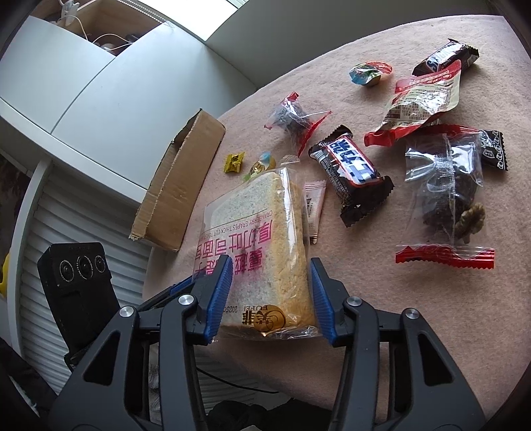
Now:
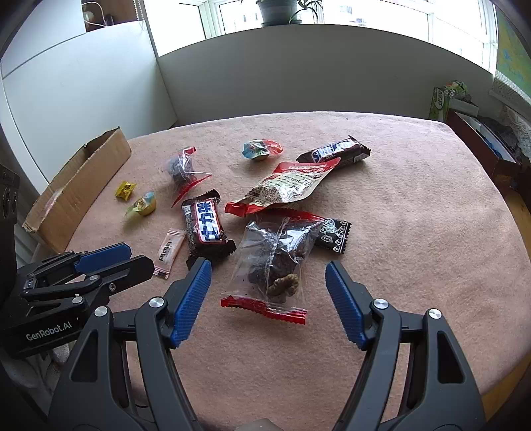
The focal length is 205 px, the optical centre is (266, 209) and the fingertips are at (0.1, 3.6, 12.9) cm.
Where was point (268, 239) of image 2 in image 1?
[439, 163]
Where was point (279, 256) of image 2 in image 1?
[460, 181]
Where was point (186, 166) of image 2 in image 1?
[297, 112]
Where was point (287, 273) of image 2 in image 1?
[472, 202]
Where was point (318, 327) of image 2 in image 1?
[501, 270]
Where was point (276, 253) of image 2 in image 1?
[456, 178]
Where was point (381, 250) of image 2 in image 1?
out of view
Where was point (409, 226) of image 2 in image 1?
out of view
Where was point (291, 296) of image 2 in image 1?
[476, 232]
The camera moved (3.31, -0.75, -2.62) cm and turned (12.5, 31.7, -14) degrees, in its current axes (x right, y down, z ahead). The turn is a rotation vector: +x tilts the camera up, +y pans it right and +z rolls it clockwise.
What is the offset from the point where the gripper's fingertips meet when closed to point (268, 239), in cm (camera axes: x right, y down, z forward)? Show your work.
Same point in image 1: (439, 163)
Lens distortion: too large to triangulate
Depth by eye ≈ 13.1 cm
Right of the camera = (x − centre x) × depth ÷ focal length = (268 − 266) × 13.1 ÷ 205 = 0.1 cm
Down from the camera = (y − centre y) × depth ÷ focal length = (239 − 209) × 13.1 ÷ 205 = 1.9 cm
Offset = (right, down, depth) − fingertips = (0.1, 1.9, 13.1) − (0.1, 3.6, 12.9) = (0.0, -1.7, 0.2) cm
Between the fingers? maybe
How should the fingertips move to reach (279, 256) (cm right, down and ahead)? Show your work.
Same point in image 1: (460, 181)
Lens distortion: too large to triangulate
Depth by eye ≈ 12.1 cm
Right of the camera = (x − centre x) × depth ÷ focal length = (279 − 266) × 12.1 ÷ 205 = 0.8 cm
Down from the camera = (y − centre y) × depth ÷ focal length = (256 − 209) × 12.1 ÷ 205 = 2.8 cm
Offset = (right, down, depth) − fingertips = (0.8, 2.8, 12.1) − (0.1, 3.6, 12.9) = (0.7, -0.8, -0.8) cm
Between the fingers? yes
